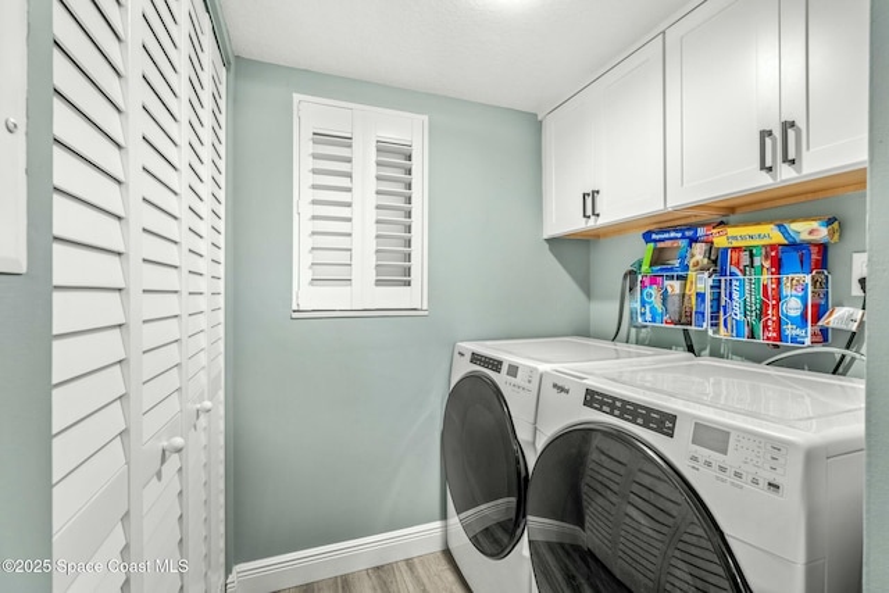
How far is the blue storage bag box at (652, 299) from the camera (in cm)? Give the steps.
Endpoints: (650, 274), (650, 325)
True span ~ 24.0 cm
Span in the image = 325 - 274 = 51 px
Focal length ~ 410 px
Distance from the camera = focal length * true span / span in the image = 410 * 24.0 / 51 = 192.9 cm
